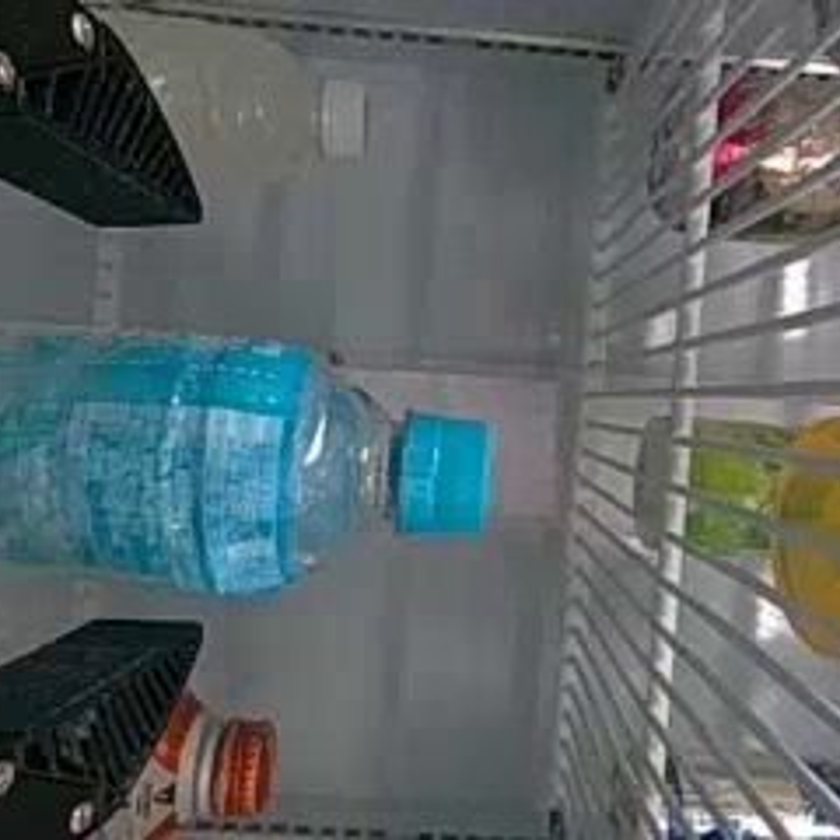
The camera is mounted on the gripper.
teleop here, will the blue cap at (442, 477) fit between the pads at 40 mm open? yes
